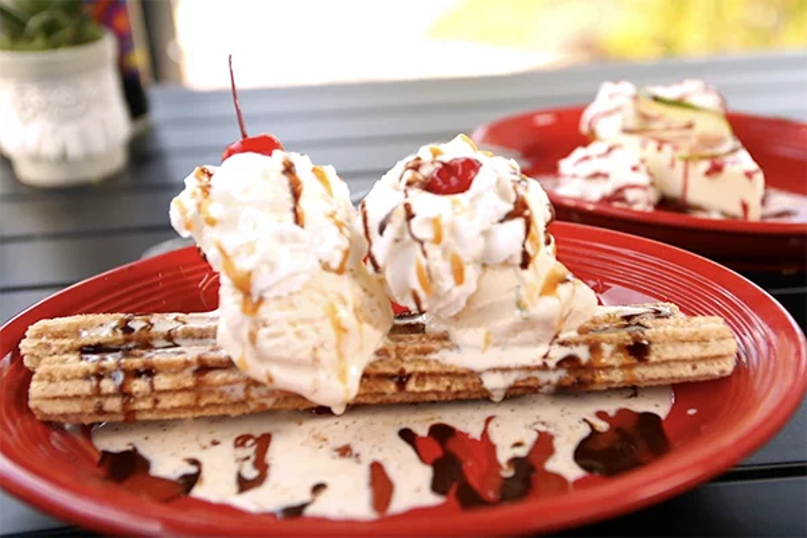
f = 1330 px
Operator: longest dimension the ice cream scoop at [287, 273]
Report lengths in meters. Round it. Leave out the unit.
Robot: 0.09
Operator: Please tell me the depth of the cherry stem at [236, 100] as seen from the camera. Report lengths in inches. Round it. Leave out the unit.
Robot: 18
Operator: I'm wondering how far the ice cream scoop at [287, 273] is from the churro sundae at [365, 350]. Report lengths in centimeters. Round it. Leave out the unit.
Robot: 4
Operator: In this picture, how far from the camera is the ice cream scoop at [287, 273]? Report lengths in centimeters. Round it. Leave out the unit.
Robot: 43
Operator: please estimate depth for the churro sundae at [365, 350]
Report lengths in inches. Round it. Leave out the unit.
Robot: 17
